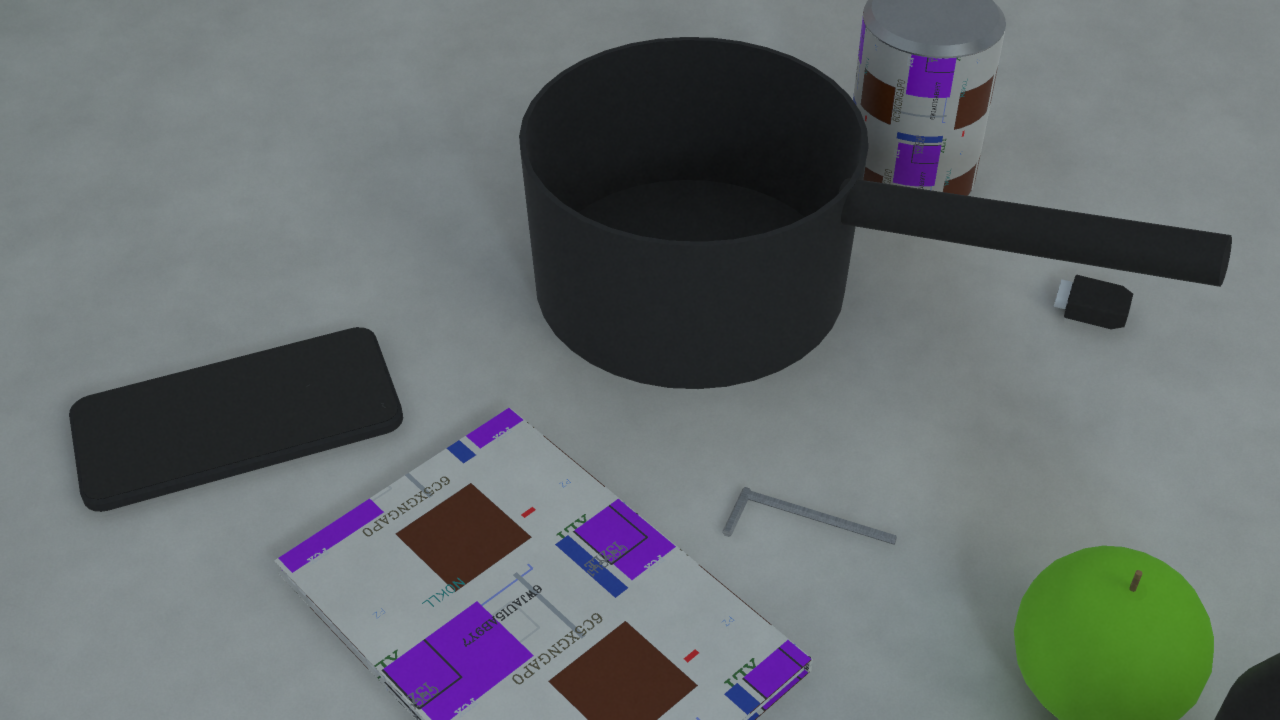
Which of these two is further from the camera: the plug located at (1094, 302), the book located at (533, 596)?
plug

camera to the can located at (927, 89) distance pls
(Unit: cm) Digits only.
74.6

The can located at (927, 89) from the book located at (533, 596), distance? (Unit: cm) Digits only.
33.5

Tell which is farther away: point (525, 223) or the hex key located at (803, 512).
point (525, 223)

